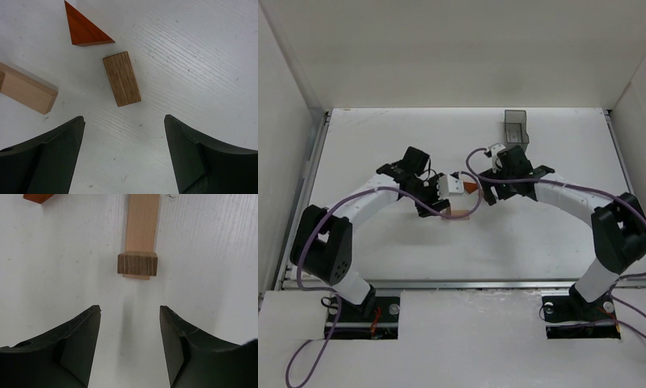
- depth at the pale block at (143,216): 18.2 centimetres
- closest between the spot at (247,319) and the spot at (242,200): The spot at (242,200)
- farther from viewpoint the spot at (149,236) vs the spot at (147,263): The spot at (149,236)
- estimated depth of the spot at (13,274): 23.1 centimetres
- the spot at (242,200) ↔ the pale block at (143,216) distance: 10.1 centimetres
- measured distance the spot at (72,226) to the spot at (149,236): 8.8 centimetres
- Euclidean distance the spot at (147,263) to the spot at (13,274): 18.3 centimetres
